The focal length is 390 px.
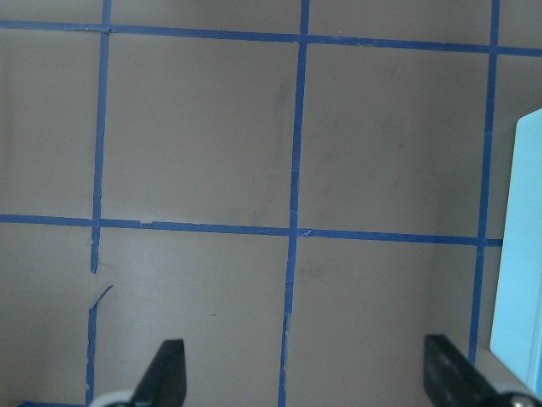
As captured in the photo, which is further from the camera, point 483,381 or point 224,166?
point 224,166

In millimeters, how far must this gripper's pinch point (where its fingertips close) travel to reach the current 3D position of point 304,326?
354

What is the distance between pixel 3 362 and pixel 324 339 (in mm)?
411

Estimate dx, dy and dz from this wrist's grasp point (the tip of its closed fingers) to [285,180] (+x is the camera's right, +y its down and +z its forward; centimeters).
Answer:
(0.1, -8.6, 33.0)

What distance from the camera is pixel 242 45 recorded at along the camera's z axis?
0.48m

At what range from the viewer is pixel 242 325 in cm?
49.7

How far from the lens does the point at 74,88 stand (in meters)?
0.48

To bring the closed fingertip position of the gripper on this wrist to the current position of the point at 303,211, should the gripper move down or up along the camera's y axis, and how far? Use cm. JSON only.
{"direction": "up", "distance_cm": 4.7}

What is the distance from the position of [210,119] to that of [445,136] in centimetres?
29.4

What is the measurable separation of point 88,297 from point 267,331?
0.23 m

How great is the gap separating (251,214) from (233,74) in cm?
17.6

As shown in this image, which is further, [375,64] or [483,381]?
[375,64]

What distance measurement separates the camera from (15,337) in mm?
495

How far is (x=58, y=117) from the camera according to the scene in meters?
0.48

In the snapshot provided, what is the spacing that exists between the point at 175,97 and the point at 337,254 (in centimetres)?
28.1

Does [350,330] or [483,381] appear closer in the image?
[483,381]

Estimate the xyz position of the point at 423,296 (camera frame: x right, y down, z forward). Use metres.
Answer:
(0.187, 0.122, 0.499)

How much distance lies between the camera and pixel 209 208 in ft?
1.61

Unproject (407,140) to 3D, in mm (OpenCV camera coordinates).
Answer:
(165, -76, 490)

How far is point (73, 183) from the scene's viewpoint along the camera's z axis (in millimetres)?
487

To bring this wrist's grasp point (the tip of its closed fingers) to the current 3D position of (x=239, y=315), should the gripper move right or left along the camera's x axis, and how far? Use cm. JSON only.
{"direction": "left", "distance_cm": 5.8}

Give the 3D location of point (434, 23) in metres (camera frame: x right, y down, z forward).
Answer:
(0.197, -0.220, 0.484)

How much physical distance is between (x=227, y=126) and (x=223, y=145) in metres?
0.02

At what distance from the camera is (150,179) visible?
19.22 inches

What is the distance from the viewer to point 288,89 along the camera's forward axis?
48.5cm
